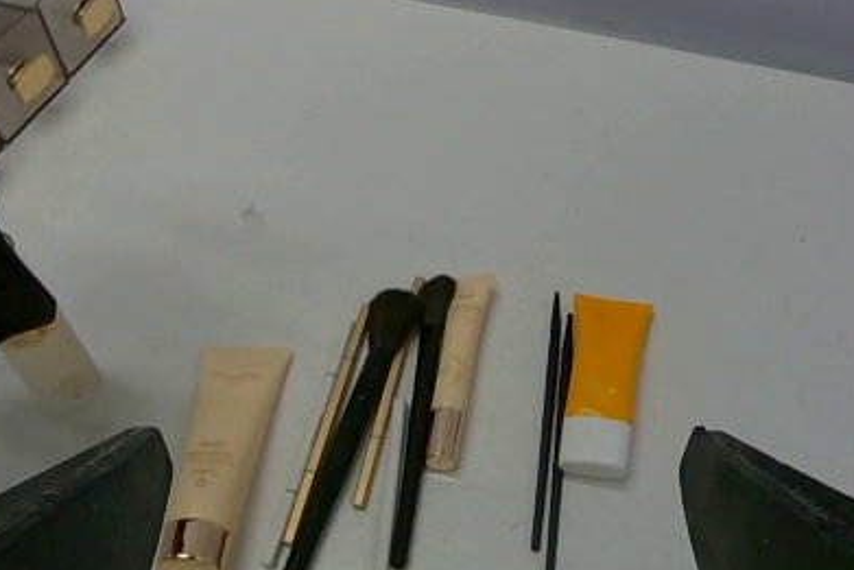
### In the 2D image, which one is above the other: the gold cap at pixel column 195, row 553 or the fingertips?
The fingertips

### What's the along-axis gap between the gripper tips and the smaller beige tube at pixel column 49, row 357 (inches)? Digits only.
7.8

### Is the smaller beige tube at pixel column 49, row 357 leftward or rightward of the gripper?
left

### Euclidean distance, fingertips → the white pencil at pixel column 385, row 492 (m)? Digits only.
0.299

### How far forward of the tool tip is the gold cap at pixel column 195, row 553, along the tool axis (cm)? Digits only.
9.9

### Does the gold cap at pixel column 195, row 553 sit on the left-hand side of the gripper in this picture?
Yes

